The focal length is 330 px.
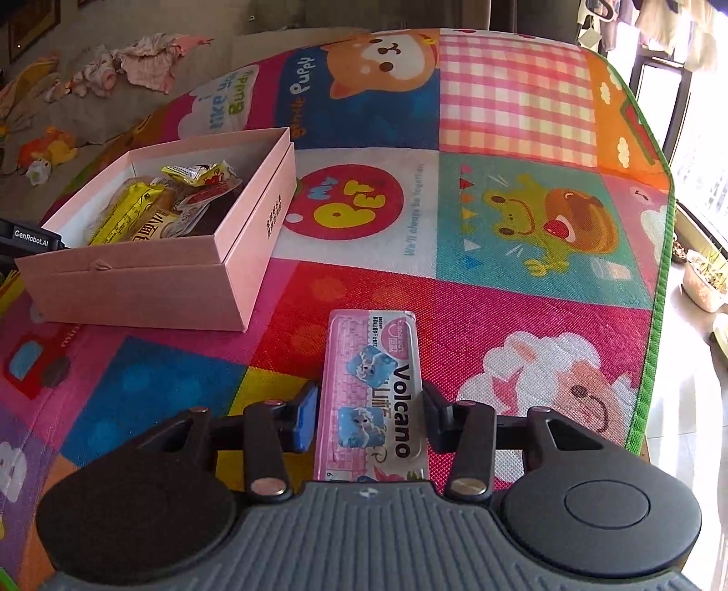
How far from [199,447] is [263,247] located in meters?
0.179

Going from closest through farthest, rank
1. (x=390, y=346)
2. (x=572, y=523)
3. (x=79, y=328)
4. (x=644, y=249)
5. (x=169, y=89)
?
1. (x=572, y=523)
2. (x=390, y=346)
3. (x=79, y=328)
4. (x=644, y=249)
5. (x=169, y=89)

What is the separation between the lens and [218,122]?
14.66 inches

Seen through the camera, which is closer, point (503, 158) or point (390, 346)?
point (390, 346)

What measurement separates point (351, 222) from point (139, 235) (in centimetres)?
17.2

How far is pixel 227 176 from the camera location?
0.851ft

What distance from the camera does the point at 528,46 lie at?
0.296 metres

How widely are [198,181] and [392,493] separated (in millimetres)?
287

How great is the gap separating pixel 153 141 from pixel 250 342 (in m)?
0.426

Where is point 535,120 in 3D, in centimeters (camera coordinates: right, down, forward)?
(19.1, -21.5, 31.3)

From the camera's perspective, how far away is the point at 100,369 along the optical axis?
0.544 ft

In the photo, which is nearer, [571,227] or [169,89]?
[571,227]

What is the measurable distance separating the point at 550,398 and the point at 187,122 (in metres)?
0.523

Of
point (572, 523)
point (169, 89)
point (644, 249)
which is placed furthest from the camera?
point (169, 89)

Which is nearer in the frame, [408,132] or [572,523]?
[572,523]

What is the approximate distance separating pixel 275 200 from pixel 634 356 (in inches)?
11.40

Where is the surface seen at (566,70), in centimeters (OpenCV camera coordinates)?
(24.2, -29.2, 28.8)

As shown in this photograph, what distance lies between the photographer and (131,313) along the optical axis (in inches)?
7.30

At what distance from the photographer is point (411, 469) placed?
10.2cm

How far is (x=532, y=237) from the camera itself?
0.269 metres

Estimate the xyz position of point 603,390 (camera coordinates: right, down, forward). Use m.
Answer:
(0.142, 0.051, 0.166)

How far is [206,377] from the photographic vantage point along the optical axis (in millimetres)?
171

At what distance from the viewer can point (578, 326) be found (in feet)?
0.665
